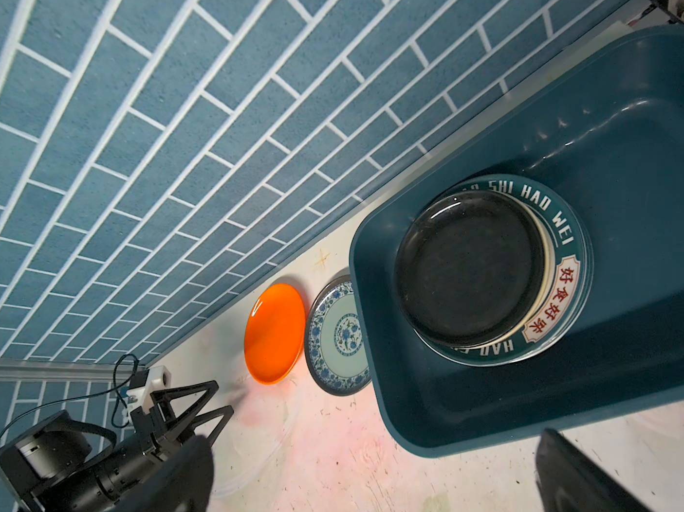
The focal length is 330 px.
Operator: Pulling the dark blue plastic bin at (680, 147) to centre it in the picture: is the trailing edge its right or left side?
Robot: Right.
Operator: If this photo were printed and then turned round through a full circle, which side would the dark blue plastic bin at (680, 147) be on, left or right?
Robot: Right.
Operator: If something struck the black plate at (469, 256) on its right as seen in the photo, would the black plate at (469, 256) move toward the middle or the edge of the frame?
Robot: The middle.
